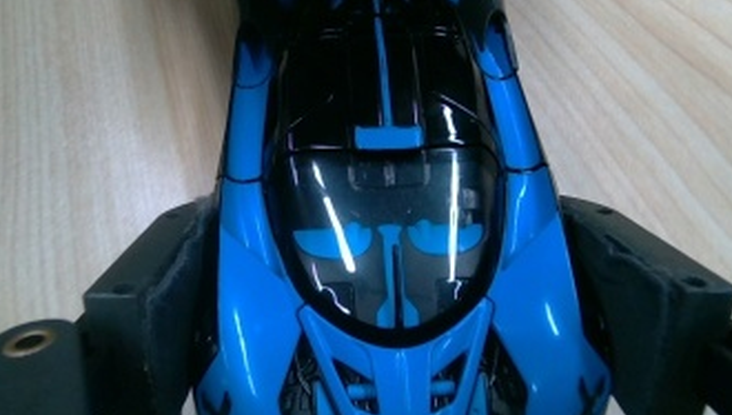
Q1. Find the distance between the blue toy car at pixel x=389, y=216 and the camera.
(a) 0.073 m
(b) 0.044 m
A1. a

Q2. Find the distance between point x=666, y=156 and the camera.
(a) 0.126 m
(b) 0.065 m
(c) 0.467 m
(d) 0.242 m
A2. a

Q3. Find the distance between point x=493, y=322 and the camera.
(a) 0.071 m
(b) 0.034 m
(c) 0.017 m
A3. a

Q4. Find the distance between point x=726, y=227 and the camera.
(a) 0.056 m
(b) 0.117 m
(c) 0.081 m
(d) 0.169 m
A4. b

Q5. Find the distance between point x=644, y=396 and the camera.
(a) 0.067 m
(b) 0.147 m
(c) 0.321 m
(d) 0.031 m
A5. a

Q6. Find the distance between point x=613, y=176 and the camera.
(a) 0.122 m
(b) 0.082 m
A6. a

Q7. Camera-to-point x=400, y=407 range?
(a) 0.066 m
(b) 0.130 m
(c) 0.034 m
A7. a

